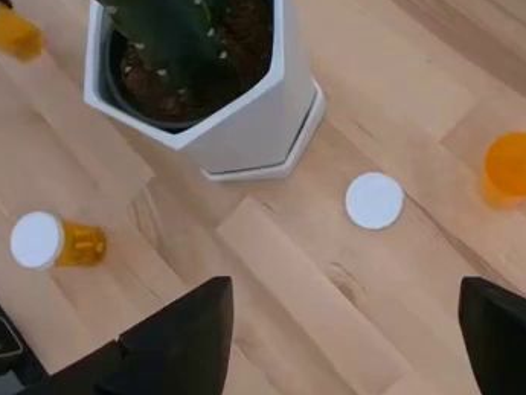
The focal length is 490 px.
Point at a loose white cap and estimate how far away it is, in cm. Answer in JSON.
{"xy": [374, 203], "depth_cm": 39.4}
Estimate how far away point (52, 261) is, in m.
0.384
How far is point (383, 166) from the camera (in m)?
0.398
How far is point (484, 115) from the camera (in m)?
0.386
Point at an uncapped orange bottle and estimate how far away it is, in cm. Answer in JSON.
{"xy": [519, 166], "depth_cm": 31.3}
